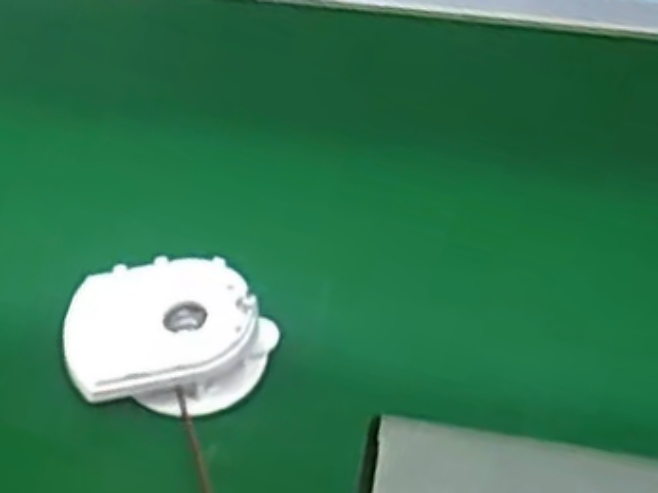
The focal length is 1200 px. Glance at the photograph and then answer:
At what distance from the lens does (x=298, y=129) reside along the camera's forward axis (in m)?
0.769

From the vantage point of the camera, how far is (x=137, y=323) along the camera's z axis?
0.502 meters

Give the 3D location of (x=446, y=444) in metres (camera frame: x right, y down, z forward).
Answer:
(0.030, 0.050, 0.311)

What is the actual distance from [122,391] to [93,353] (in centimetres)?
2.1

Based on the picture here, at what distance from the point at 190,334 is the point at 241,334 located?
0.073 feet

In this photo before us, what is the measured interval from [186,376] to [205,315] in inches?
1.14

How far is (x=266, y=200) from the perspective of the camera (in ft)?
2.523

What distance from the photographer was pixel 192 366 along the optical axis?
483 millimetres

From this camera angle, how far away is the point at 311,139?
0.771m

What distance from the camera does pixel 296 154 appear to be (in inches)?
30.28

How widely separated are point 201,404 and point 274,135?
29.9 centimetres

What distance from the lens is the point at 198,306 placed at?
0.505 meters

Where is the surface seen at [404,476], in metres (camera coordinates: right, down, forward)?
(0.019, 0.057, 0.302)

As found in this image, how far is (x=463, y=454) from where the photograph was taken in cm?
30.8

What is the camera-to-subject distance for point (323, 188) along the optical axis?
0.769 m

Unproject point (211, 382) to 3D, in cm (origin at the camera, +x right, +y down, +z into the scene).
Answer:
(-4.9, 5.6, 49.5)
